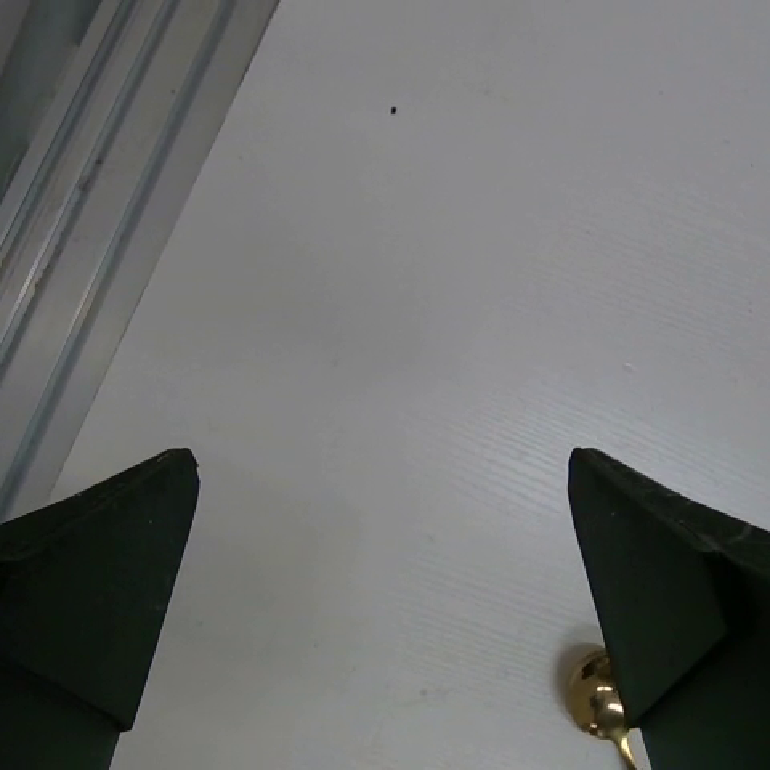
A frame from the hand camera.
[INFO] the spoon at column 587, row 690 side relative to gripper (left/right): right
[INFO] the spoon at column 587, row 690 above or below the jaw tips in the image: below
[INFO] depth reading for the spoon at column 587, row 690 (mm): 291
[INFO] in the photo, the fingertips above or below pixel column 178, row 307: below
